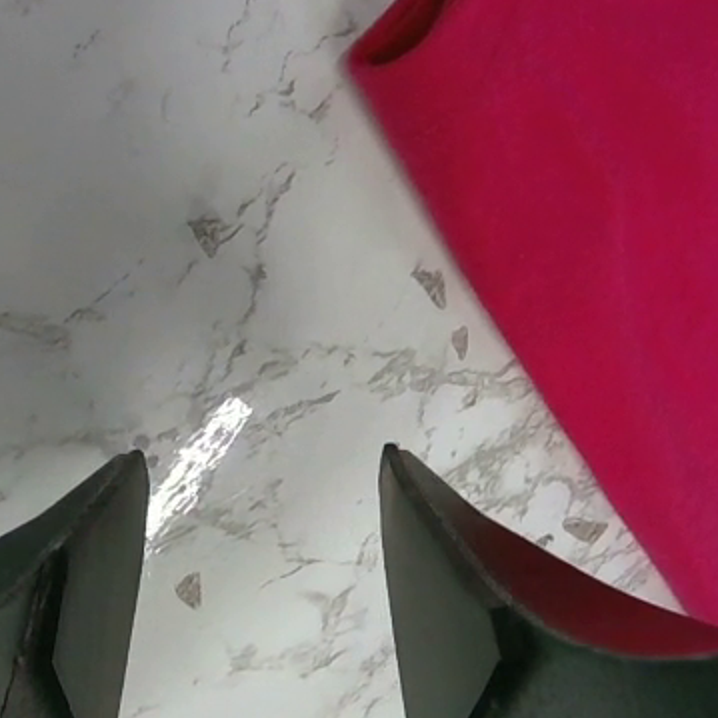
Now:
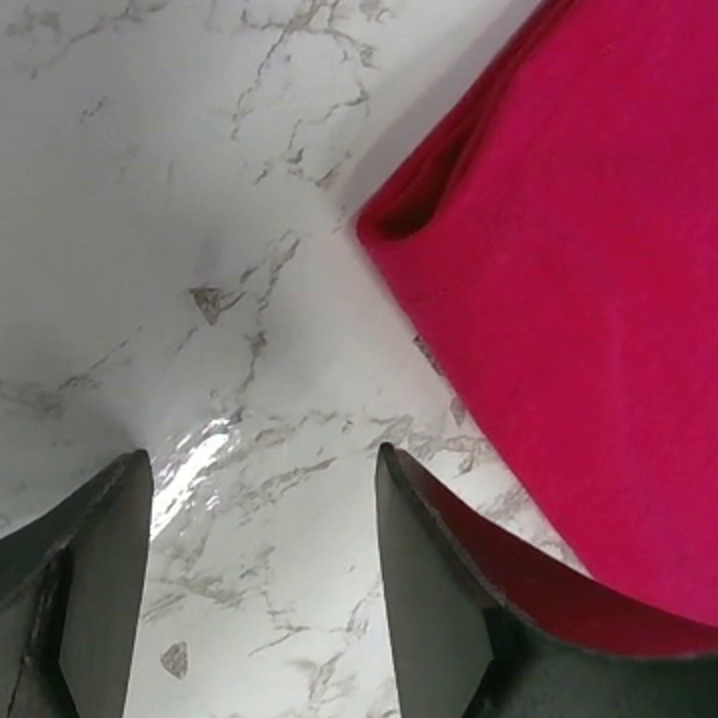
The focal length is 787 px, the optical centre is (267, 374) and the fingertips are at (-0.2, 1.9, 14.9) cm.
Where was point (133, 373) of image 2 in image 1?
[135, 305]
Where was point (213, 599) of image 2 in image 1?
[223, 530]
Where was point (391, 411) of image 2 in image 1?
[392, 344]
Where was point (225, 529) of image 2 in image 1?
[232, 461]
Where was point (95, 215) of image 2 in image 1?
[92, 149]
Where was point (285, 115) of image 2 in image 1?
[274, 46]
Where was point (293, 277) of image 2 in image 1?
[289, 209]
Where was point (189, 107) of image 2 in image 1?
[179, 40]
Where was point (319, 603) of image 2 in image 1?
[328, 535]
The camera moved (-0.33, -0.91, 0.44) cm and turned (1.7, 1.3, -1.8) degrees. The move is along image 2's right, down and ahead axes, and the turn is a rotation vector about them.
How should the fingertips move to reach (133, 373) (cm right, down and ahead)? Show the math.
Same point in image 1: (135, 305)
Lens distortion: small
With the camera's turn undone = (135, 305) rotated by (-1.7, -1.3, 1.8) degrees = (119, 324)
Shift in y = 324 - 373 = -49 px
Pixels from centre = 324 - 374 = -50 px
Depth = (focal length * move down - pixels from centre * move ahead) / shift = (787 * (-0.91) - (-50) * 0.44) / (-49) = (-716.17 - (-22)) / (-49) = -694.17 / (-49) = 14.2 cm
Right of the camera = (x - centre x) * depth / focal length = (133 - 267) * 14.2 / 787 = -2.4 cm
Down from the camera = (y - centre y) * depth / focal length = (373 - 374) * 14.2 / 787 = 0.0 cm
From the fingertips = (right, down, depth) - fingertips = (-2.4, 0.0, 14.2) - (-0.2, 1.9, 14.9) = (-2.2, -1.9, -0.7) cm
Would closing now pinch that exact spot? maybe
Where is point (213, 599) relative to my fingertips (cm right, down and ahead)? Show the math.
Same point in image 1: (223, 530)
Lens distortion: small
With the camera's turn undone = (223, 530) rotated by (-1.7, -1.3, 1.8) degrees = (199, 553)
Shift in y = 553 - 599 = -46 px
Pixels from centre = 553 - 374 = 179 px
Depth = (focal length * move down - pixels from centre * move ahead) / shift = (787 * (-0.91) - 179 * 0.44) / (-46) = (-716.17 - 78.76) / (-46) = -794.93 / (-46) = 17.3 cm
Right of the camera = (x - centre x) * depth / focal length = (213 - 267) * 17.3 / 787 = -1.2 cm
Down from the camera = (y - centre y) * depth / focal length = (599 - 374) * 17.3 / 787 = 4.9 cm
From the fingertips = (right, down, depth) - fingertips = (-1.2, 4.9, 17.3) - (-0.2, 1.9, 14.9) = (-1.0, 3.0, 2.4) cm
Would closing now pinch that exact spot? no
